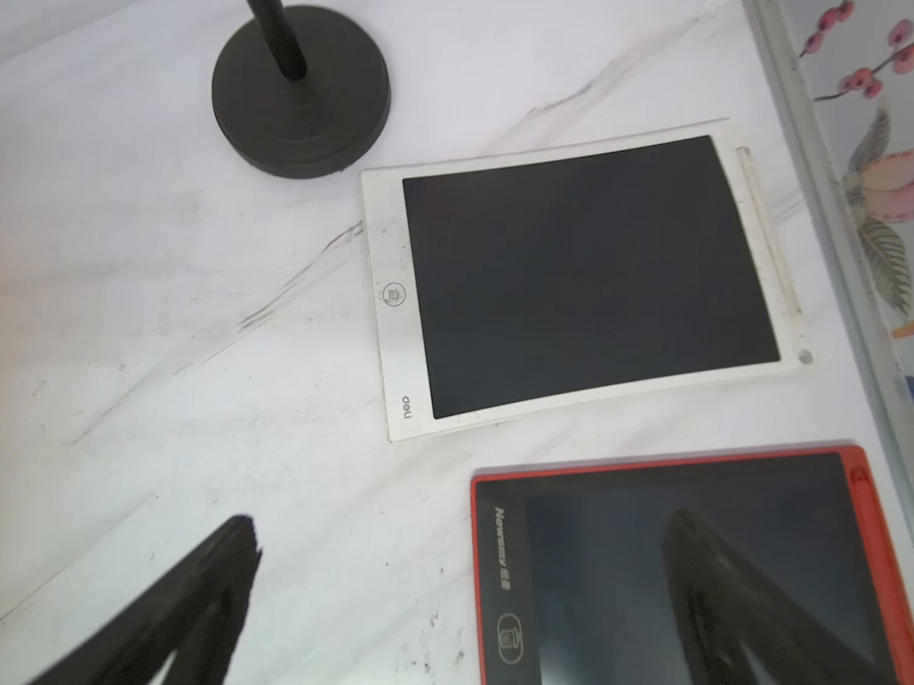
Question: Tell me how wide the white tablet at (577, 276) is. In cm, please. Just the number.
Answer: 15.3

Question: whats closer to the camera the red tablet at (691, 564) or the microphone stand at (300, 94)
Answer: red tablet

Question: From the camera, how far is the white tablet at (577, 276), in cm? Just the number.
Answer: 25.2

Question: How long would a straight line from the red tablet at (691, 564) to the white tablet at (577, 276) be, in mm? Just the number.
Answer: 182

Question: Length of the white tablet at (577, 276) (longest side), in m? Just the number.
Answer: 0.261

